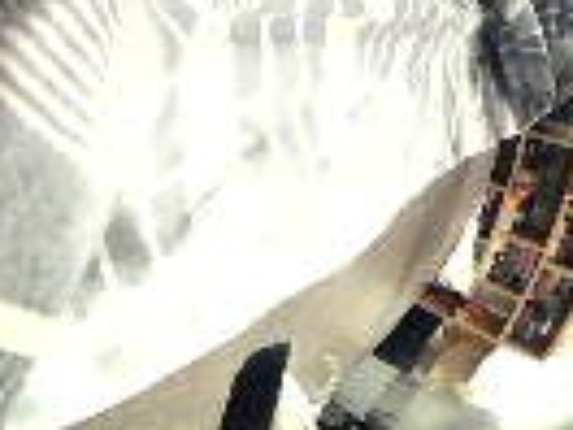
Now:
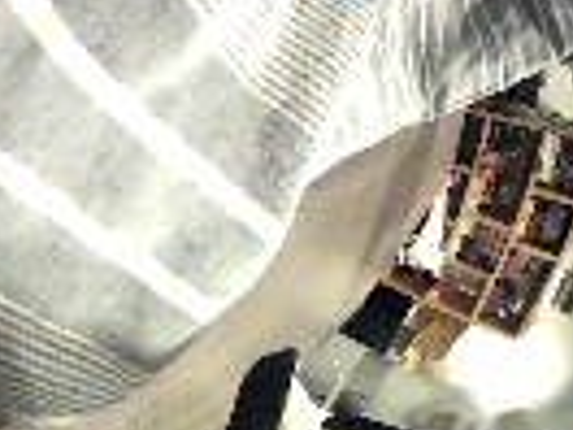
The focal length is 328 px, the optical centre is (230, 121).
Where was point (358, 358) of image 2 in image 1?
[387, 379]
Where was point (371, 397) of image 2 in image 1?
[396, 418]
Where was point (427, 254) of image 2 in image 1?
[458, 275]
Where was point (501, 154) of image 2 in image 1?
[536, 172]
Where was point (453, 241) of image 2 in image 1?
[484, 260]
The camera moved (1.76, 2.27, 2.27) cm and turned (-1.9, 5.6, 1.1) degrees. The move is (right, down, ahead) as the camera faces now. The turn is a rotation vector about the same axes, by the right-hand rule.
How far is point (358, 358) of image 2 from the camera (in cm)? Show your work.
Match in image 1: (387, 379)
Lens distortion: too large to triangulate
Estimated depth ≈ 37.7 cm
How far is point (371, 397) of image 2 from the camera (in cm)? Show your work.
Match in image 1: (396, 418)
Lens distortion: too large to triangulate
Estimated depth ≈ 32.2 cm
